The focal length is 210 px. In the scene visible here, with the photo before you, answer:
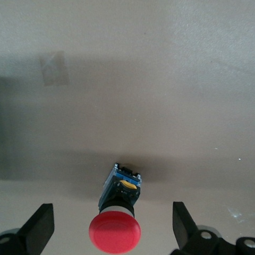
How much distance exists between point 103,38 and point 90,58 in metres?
0.02

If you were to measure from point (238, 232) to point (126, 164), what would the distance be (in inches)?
6.27

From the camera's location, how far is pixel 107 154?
0.693 feet

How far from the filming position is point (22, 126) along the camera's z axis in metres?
0.20

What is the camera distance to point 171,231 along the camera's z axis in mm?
241

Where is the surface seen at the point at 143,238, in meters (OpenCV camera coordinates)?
(0.019, 0.134, 0.245)

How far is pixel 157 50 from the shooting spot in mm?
179

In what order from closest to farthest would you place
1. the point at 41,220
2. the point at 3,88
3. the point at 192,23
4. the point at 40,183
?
the point at 41,220
the point at 192,23
the point at 3,88
the point at 40,183

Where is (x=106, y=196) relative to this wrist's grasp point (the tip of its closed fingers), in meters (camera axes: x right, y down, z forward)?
(-0.008, -0.004, 0.015)

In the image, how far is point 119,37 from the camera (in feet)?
0.58

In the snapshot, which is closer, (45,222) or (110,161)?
(45,222)

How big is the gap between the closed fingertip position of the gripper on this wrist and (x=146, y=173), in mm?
64

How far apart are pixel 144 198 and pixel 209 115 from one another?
0.368 feet

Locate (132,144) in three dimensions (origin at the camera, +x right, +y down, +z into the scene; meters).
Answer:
(0.006, 0.017, 0.207)

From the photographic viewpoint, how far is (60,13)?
0.563 feet

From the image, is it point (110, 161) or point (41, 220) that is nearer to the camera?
point (41, 220)

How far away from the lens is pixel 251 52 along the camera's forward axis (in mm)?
177

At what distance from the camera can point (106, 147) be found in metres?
0.21

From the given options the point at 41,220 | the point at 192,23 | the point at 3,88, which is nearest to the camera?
the point at 41,220

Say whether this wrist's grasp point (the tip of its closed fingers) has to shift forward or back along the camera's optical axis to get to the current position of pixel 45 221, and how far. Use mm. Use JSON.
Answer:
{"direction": "back", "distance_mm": 28}

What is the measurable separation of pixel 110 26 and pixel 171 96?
0.08 metres

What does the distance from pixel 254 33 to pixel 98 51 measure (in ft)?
0.43

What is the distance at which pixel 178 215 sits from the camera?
0.426ft

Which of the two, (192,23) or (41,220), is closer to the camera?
(41,220)

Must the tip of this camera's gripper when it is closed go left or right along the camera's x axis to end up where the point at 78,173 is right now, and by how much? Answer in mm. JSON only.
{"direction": "left", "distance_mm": 42}

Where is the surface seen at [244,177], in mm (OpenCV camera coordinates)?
(124, 53, 216)
